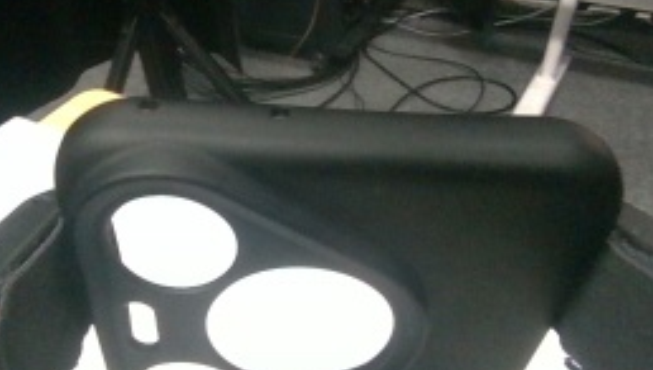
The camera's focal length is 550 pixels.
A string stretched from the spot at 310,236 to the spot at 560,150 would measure 3.4 centimetres.
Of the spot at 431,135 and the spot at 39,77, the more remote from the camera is the spot at 39,77.
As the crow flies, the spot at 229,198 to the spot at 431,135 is 2.8 centimetres.
